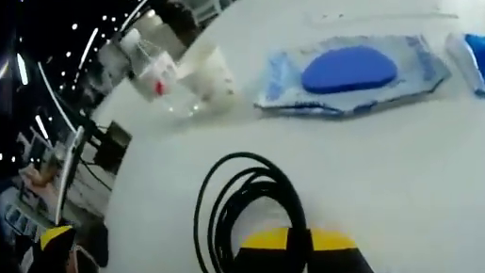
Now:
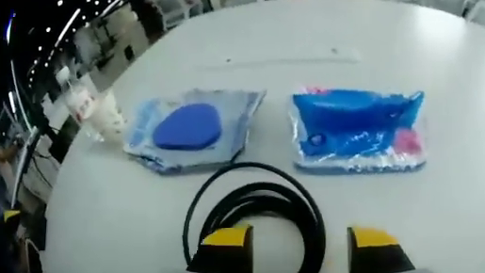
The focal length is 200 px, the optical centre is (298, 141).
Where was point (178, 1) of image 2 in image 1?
out of view
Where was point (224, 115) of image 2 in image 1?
[390, 54]
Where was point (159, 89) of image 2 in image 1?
[263, 49]
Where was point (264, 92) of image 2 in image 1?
[421, 35]
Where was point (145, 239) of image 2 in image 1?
[351, 201]
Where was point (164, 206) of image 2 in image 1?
[368, 151]
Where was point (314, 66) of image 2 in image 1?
[432, 19]
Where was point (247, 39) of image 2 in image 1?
out of view
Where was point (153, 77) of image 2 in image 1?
[239, 43]
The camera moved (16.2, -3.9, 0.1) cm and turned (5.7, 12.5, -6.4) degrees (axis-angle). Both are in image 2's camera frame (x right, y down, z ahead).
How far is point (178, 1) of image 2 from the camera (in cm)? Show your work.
In image 1: out of view, so can't triangulate
Estimated depth ≈ 170.8 cm
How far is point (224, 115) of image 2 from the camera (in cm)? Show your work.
In image 1: (390, 54)
Lens distortion: too large to triangulate
Estimated depth ≈ 23.4 cm
